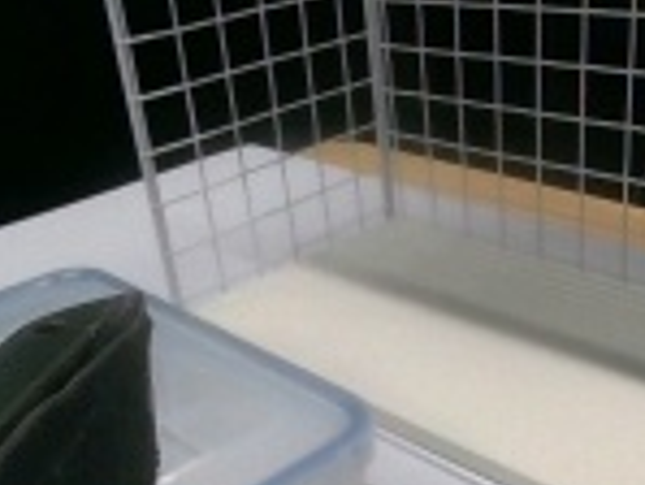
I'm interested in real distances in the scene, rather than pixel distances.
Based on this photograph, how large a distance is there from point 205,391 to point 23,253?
1.130ft

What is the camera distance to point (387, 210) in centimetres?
57.3

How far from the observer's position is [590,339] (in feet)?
1.340

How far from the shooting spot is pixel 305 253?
534 mm

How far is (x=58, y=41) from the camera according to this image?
2.710 feet

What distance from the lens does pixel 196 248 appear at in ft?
1.921

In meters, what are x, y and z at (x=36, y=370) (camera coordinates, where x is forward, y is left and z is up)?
(0.079, 0.023, -0.011)

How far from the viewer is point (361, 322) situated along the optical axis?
45.1 centimetres

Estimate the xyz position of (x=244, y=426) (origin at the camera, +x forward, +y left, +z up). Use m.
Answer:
(0.284, 0.023, -0.055)

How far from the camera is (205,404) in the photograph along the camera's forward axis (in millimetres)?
299

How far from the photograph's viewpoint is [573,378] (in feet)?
1.256

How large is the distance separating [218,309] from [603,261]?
8.06 inches

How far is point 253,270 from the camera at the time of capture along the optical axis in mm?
539

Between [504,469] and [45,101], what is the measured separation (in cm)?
61.0

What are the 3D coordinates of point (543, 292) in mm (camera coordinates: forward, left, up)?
(458, -110, -25)

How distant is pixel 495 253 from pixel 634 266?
74 millimetres
